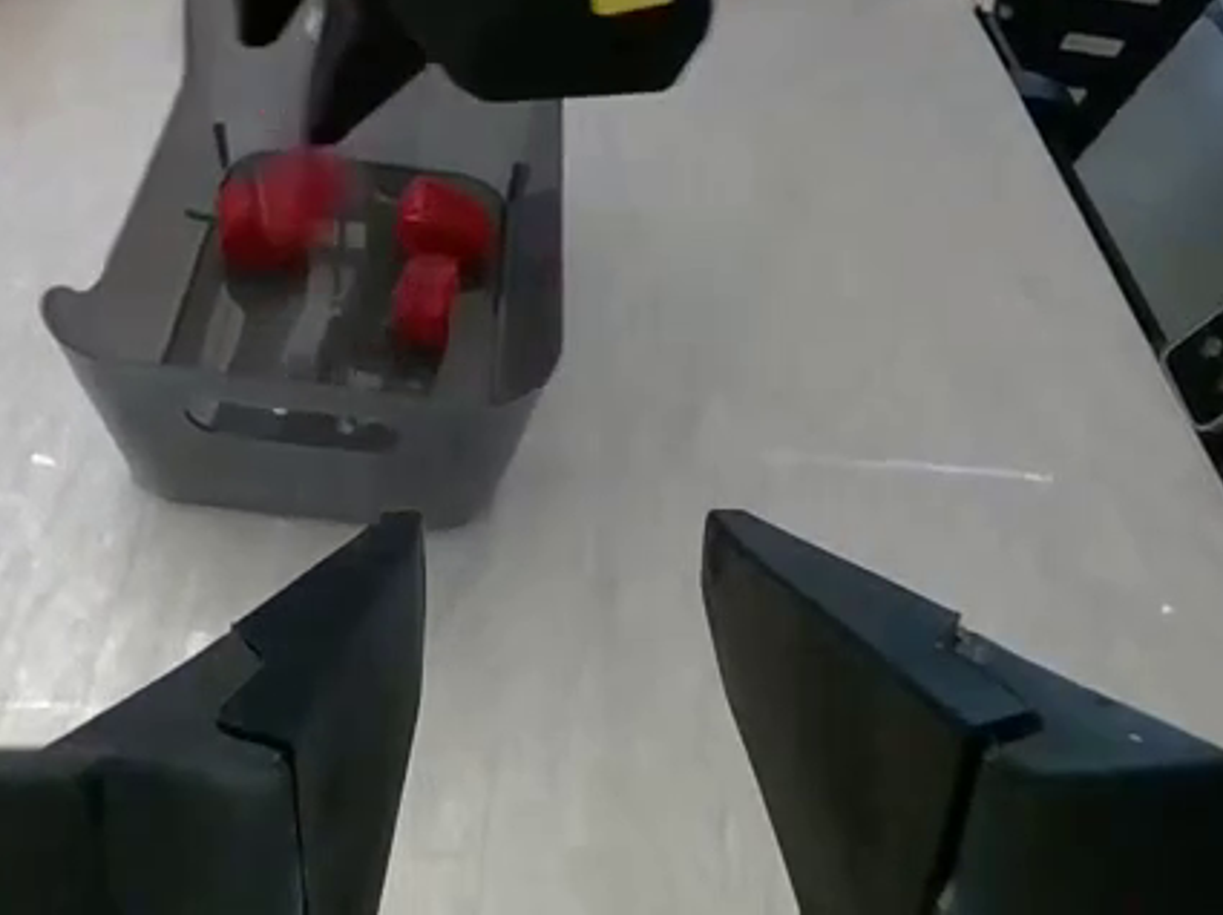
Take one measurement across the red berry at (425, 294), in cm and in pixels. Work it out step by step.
Physical size ≈ 3.7 cm
Endpoints: (414, 346), (434, 253)
Apparent size = √((434 - 414)² + (346 - 253)²) = 95 px
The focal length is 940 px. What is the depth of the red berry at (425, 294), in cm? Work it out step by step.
Depth = focal length · physical size / apparent size = 940 · 3.7 / 95 = 36.6 cm
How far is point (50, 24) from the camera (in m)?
0.443
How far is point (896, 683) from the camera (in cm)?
6.7
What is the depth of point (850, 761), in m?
0.073
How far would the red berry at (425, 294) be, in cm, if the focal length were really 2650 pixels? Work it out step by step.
Depth = focal length · physical size / apparent size = 2650 · 3.7 / 95 = 103.2 cm
